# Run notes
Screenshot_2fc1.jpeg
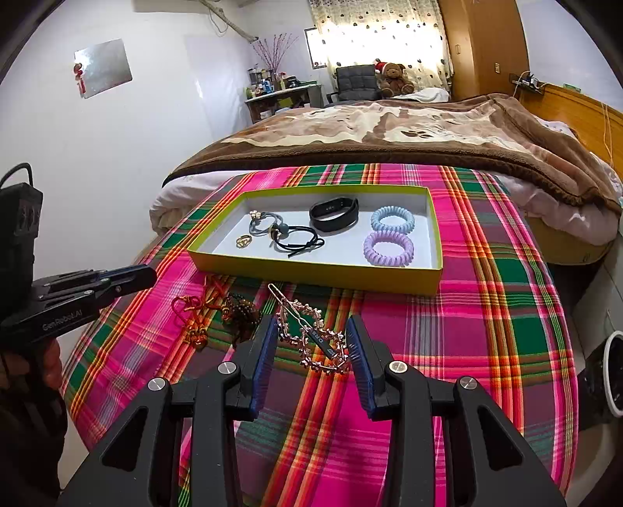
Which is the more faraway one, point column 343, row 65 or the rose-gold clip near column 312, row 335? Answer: Point column 343, row 65
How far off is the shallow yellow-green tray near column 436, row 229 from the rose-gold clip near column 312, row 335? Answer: 0.16 m
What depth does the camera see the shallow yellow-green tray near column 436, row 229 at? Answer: 0.21 m
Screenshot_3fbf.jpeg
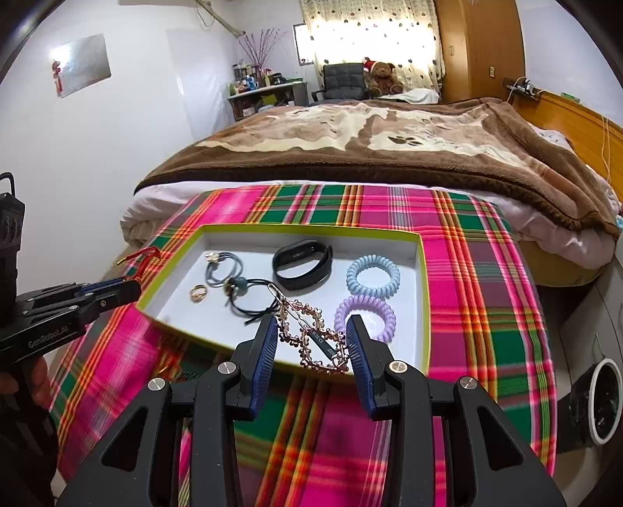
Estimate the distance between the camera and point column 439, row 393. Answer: 0.07 m
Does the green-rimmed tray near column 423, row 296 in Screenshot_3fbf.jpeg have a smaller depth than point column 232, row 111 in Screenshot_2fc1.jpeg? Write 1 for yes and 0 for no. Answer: 1
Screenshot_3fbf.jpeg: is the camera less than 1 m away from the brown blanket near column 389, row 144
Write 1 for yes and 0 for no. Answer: 1
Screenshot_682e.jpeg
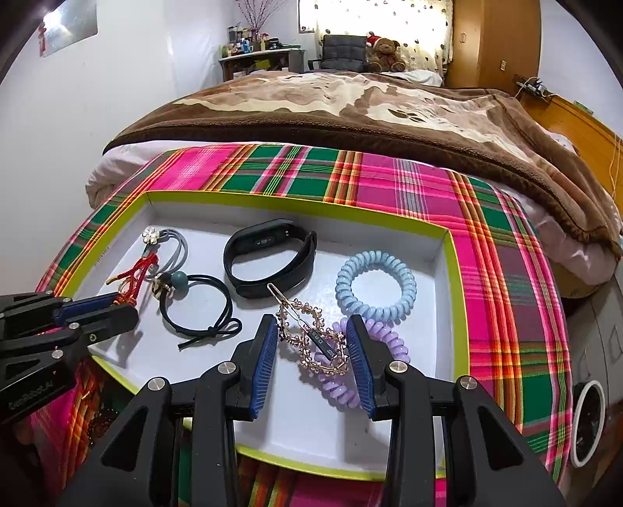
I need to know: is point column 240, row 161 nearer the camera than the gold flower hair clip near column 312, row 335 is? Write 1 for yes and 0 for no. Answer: 0
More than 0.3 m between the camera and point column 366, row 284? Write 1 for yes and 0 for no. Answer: 0
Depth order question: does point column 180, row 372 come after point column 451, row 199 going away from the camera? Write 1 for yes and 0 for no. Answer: 0
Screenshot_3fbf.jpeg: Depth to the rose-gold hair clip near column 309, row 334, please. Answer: 0.13 m
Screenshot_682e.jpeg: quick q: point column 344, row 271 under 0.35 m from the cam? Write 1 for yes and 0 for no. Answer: 1
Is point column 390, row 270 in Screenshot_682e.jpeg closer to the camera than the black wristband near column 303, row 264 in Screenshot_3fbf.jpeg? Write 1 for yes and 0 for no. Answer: 1
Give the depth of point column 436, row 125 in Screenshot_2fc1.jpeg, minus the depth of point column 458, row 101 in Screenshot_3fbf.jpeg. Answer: -0.35 m
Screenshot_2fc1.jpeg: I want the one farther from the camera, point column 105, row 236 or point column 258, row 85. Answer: Point column 258, row 85
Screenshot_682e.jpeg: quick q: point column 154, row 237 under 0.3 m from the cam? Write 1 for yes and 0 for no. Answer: 1
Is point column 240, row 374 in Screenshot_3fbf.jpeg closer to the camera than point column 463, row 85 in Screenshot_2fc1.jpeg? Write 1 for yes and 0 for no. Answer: 1
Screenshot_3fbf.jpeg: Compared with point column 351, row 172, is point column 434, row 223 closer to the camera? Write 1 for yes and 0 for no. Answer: 1
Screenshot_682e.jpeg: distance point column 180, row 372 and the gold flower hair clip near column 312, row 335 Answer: 0.08 m
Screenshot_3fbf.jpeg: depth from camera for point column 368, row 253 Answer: 0.25 m
